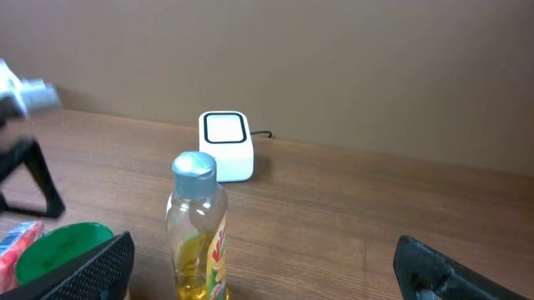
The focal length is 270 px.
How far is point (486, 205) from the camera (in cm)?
45.1
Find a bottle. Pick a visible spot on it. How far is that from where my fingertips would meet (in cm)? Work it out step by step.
Where the fingertips would meet: at (263, 248), depth ≈ 9.5 cm
Bottle: at (198, 201), depth ≈ 19.6 cm
Ahead = object depth − fingertip depth = 19.6 − 9.5 = 10.1 cm
Right of the fingertips ≈ -4.7 cm
Down from the fingertips ≈ 0.3 cm
Total distance = √(ahead² + right² + down²) = √(10.1² + (-4.7)² + 0.3²) = 11.1 cm
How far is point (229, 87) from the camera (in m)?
0.62
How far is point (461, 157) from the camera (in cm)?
57.6
